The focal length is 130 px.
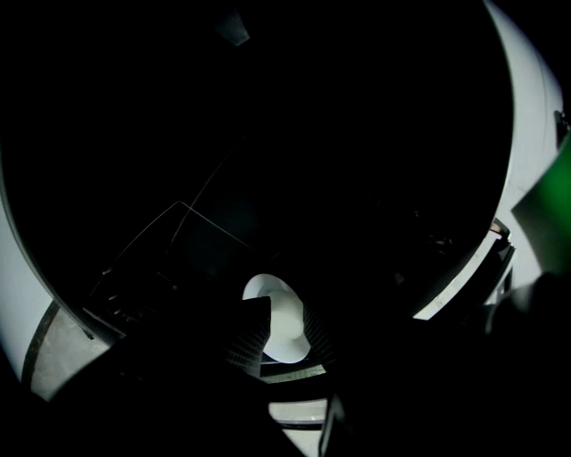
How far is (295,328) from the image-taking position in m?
0.17

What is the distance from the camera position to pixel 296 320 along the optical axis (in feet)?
0.57

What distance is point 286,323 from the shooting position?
17.0 cm

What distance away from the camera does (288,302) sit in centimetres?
18.7

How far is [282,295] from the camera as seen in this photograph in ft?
0.63
